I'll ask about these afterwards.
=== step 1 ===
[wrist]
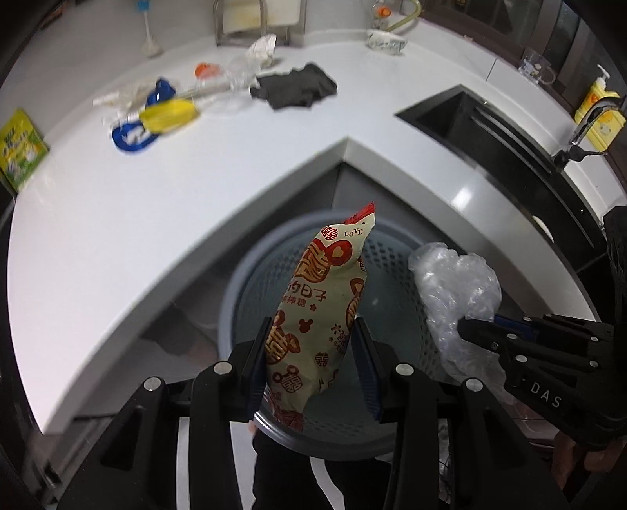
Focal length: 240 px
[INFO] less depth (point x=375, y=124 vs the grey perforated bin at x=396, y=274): Point x=375, y=124
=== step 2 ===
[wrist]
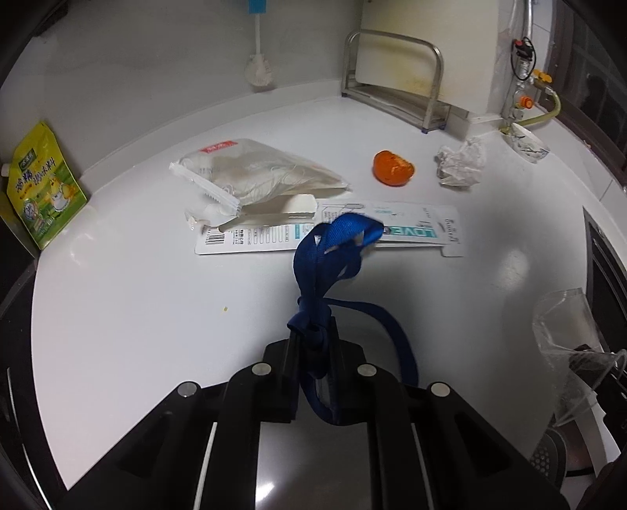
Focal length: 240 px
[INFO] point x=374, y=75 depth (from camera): 14 inches
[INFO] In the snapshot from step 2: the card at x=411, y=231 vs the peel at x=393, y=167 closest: The card
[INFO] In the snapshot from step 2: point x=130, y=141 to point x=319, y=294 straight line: 15 inches
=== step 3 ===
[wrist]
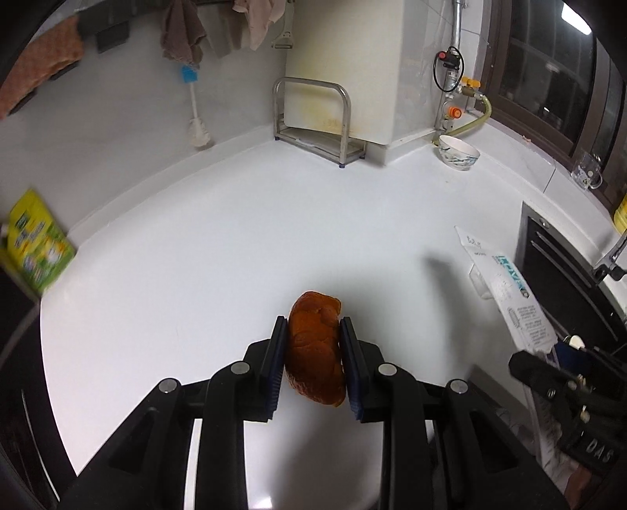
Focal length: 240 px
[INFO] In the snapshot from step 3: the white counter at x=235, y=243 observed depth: 12 inches
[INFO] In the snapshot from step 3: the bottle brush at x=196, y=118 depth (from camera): 15 inches
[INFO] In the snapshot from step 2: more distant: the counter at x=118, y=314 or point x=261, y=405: The counter at x=118, y=314
